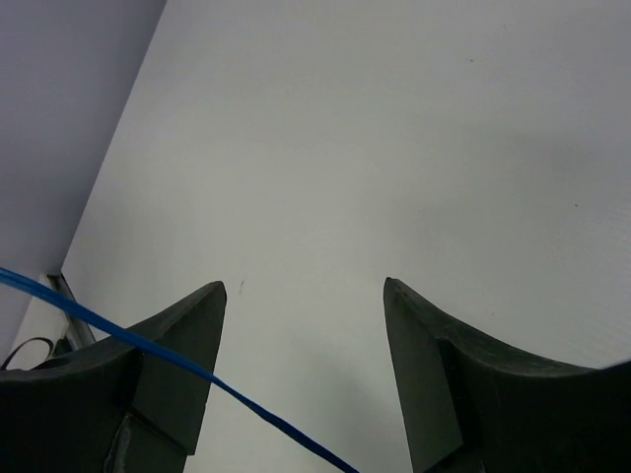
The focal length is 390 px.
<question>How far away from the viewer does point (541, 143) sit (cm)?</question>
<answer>20.3</answer>
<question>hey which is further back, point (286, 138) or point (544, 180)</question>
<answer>point (286, 138)</answer>
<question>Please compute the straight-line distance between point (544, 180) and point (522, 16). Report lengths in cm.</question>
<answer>10.4</answer>
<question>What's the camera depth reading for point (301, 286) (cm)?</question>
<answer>28.9</answer>
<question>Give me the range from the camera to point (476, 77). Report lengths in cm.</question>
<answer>23.5</answer>
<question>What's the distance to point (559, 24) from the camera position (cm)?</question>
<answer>21.0</answer>
